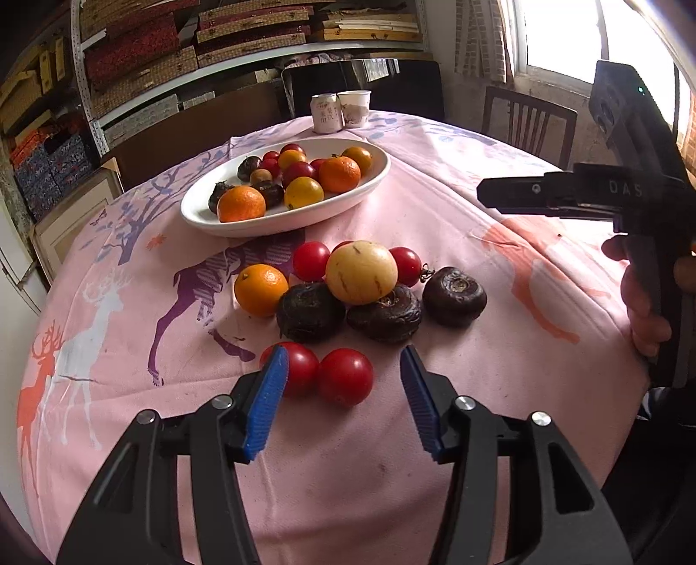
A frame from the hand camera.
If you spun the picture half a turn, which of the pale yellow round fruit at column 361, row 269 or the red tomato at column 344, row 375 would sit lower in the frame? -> the pale yellow round fruit
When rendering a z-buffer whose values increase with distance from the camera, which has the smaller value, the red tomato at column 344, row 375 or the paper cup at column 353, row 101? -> the red tomato
